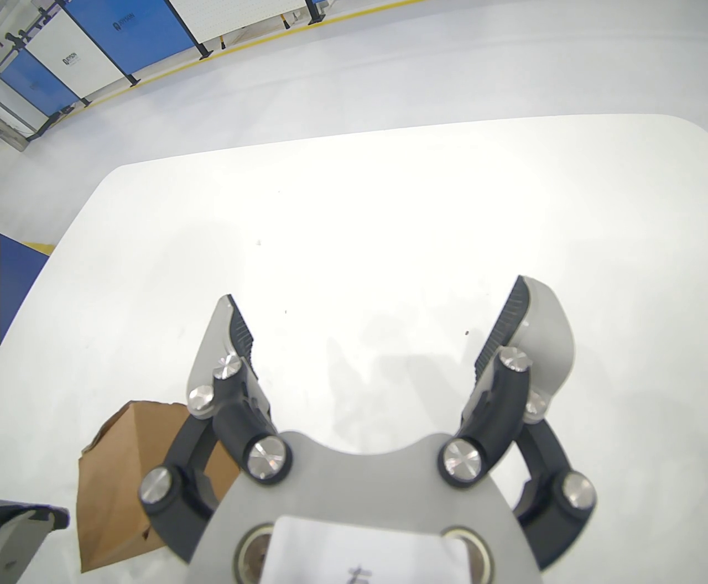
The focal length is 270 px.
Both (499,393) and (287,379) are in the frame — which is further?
(287,379)

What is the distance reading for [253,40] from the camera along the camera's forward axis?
107.56 inches

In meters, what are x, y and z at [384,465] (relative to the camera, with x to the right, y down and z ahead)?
(0.004, 0.040, 0.058)

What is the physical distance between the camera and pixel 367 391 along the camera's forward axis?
21.9cm

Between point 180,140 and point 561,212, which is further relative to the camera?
point 180,140

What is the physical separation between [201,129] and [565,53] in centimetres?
251.1

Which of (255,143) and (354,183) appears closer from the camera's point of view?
(354,183)

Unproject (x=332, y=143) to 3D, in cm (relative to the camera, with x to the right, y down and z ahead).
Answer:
(-4.5, -19.9, 37.6)

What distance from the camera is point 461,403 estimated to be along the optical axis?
19.8 cm

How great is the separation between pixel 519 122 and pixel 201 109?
2.927m

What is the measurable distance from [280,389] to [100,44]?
538.2 centimetres

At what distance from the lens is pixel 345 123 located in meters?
1.548

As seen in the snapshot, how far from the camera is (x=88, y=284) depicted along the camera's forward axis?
396 mm

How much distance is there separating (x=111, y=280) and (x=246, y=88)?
2.535 m

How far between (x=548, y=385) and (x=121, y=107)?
198.41 inches

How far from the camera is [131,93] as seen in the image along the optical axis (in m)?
3.273

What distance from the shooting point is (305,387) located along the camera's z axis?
0.234m

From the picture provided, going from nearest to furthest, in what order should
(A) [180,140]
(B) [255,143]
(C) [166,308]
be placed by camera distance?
(C) [166,308] → (B) [255,143] → (A) [180,140]

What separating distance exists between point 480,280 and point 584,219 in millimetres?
107

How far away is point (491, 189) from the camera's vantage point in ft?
0.893

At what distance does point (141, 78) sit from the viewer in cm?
338.4

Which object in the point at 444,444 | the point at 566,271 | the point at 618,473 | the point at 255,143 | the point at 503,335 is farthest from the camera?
the point at 255,143

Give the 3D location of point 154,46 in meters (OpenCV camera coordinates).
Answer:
(-2.708, -3.013, 3.027)
